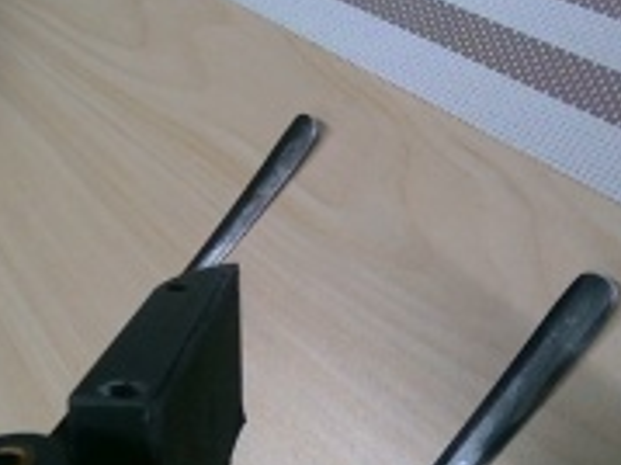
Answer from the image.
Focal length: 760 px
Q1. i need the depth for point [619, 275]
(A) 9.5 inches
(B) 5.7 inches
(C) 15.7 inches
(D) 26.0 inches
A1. (B) 5.7 inches

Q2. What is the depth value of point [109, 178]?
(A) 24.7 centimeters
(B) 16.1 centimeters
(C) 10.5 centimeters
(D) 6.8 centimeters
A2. (A) 24.7 centimeters

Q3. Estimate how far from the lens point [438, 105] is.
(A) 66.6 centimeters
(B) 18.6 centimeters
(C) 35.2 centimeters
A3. (B) 18.6 centimeters

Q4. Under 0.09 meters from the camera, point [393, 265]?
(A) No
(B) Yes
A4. (A) No

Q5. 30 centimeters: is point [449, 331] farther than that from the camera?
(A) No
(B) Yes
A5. (A) No

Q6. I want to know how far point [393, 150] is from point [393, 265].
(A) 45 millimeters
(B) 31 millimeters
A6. (B) 31 millimeters

